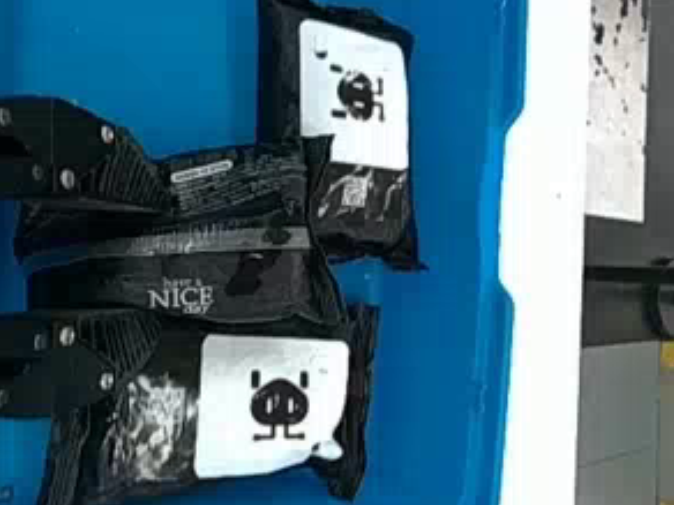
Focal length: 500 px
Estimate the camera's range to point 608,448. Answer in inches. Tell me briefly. In this image, the depth of point 608,448 is roughly 70.8 in.
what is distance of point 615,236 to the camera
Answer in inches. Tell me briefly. The distance between the lens and point 615,236 is 71.1 in.
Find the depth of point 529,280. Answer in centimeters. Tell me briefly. The distance from the camera to point 529,280 is 36.5 cm.
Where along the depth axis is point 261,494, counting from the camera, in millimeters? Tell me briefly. Point 261,494 appears at a camera distance of 230 mm.
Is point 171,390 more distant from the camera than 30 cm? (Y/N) N
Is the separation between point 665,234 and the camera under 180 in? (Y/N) Y
